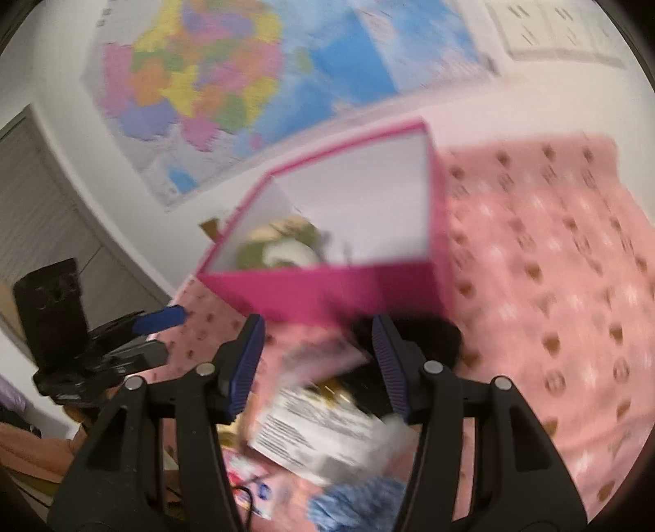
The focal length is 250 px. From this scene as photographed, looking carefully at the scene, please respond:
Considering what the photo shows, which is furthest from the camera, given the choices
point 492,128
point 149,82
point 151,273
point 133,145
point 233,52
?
point 151,273

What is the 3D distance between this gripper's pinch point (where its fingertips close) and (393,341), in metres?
0.046

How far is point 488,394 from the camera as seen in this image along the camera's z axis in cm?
6.0

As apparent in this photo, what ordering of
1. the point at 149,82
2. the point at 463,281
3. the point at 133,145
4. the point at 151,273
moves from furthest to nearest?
the point at 151,273 > the point at 133,145 > the point at 149,82 > the point at 463,281

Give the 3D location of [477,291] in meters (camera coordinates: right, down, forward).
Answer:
(0.159, 0.034, 0.213)

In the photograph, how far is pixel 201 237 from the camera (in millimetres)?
784

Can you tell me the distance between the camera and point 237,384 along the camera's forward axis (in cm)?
7.1

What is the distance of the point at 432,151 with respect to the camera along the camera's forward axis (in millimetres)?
229

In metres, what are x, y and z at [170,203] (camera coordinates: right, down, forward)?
(-0.473, -0.174, 0.702)

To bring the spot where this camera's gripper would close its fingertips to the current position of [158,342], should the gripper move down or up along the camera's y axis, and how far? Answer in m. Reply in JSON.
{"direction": "down", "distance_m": 0.019}

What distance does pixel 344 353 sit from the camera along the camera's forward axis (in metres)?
0.190

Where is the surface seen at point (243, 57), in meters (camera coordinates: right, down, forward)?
(-0.121, -0.328, 0.303)

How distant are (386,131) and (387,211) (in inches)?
4.65

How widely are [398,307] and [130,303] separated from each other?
5.000 ft

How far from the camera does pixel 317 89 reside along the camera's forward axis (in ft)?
1.054

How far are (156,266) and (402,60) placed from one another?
1473mm

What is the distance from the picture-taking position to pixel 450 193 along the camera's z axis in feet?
1.072

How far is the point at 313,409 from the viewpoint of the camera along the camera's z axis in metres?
0.190

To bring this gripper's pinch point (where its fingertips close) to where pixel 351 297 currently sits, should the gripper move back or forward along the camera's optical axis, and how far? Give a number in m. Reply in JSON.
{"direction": "forward", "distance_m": 0.078}

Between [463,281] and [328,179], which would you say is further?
[328,179]

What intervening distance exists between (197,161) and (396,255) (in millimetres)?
501

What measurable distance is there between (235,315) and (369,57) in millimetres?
435

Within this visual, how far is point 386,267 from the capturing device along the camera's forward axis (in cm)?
16.2

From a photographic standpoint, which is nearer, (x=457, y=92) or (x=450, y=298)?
(x=450, y=298)

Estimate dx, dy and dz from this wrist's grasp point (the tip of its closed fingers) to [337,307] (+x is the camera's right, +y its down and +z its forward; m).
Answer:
(0.018, 0.011, 0.103)

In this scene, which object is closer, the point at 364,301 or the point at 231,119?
the point at 364,301

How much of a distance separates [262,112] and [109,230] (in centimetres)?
130.8
